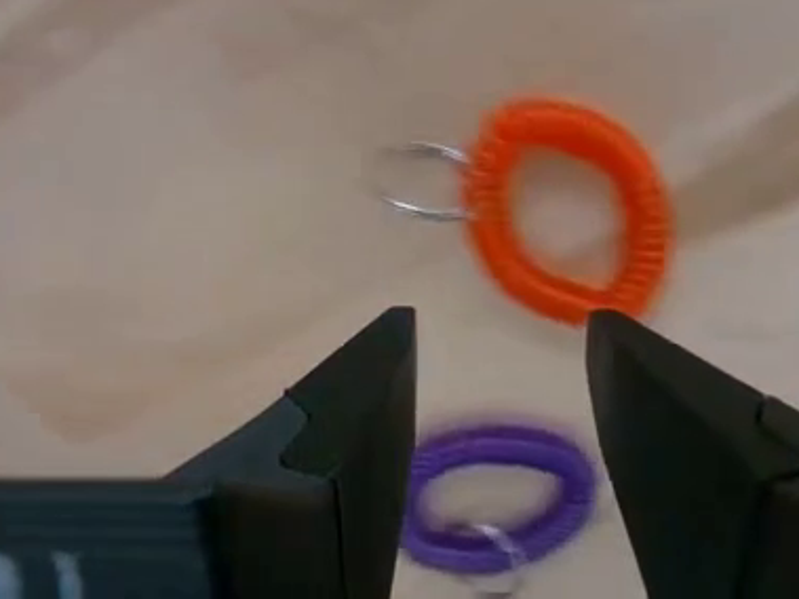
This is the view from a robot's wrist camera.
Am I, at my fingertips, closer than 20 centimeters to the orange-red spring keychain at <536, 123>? yes
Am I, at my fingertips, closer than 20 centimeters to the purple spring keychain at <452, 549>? yes
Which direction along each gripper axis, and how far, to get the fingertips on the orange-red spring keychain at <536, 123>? right by 0.9 centimeters, up by 2.5 centimeters, forward by 5.5 centimeters
